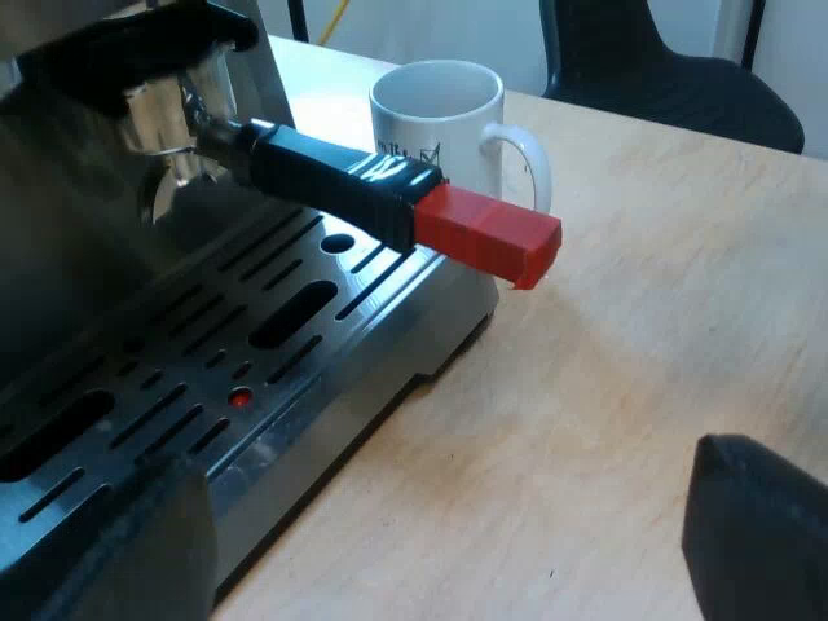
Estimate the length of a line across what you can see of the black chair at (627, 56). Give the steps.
Real size ~ 29.8 cm
Edge pixels: (544, 38), (770, 88)
Size in pixels = sqrt((770 - 544)**2 + (88 - 38)**2) = 231 px
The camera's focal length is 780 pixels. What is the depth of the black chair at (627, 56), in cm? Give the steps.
Depth = focal length * real size / size in pixels = 780 * 29.8 / 231 = 100.6 cm
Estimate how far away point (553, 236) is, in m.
0.247
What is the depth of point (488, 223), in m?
0.251
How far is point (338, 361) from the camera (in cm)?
35.5
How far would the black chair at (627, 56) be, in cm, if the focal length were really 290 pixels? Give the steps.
Depth = focal length * real size / size in pixels = 290 * 29.8 / 231 = 37.4 cm
